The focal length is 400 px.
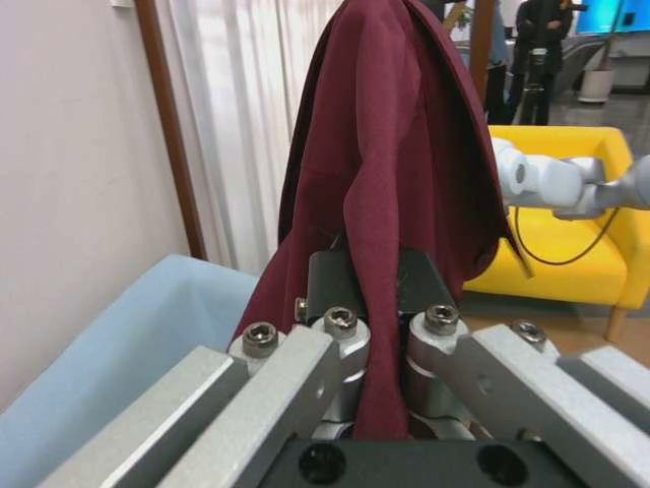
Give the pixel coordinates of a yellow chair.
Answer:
(567, 226)

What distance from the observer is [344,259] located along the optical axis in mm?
162
